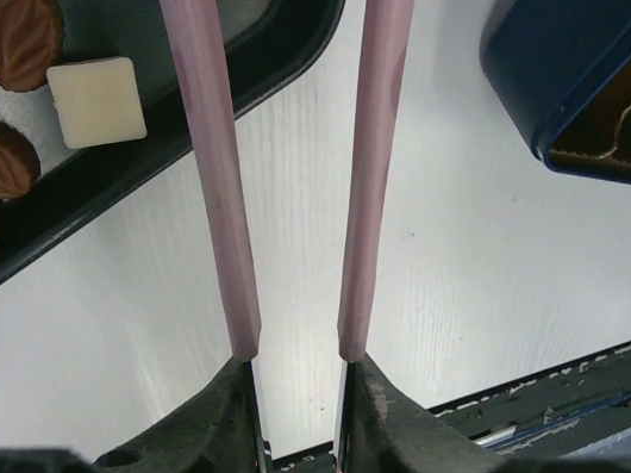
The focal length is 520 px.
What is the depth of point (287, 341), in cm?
28.1
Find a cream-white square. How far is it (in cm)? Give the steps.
Position in the image: (94, 91)
Opposite edges: (56, 109), (138, 95)
Size in the image = sqrt((138 - 56)^2 + (109 - 95)^2) = 83 px
Actual size: about 2.7 cm
Distance = focal length * actual size / size in the image = 520 * 2.7 / 83 = 16.9 cm
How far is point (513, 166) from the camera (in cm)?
27.2
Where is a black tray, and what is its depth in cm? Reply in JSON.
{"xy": [276, 29], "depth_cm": 18.9}
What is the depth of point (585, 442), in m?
0.463
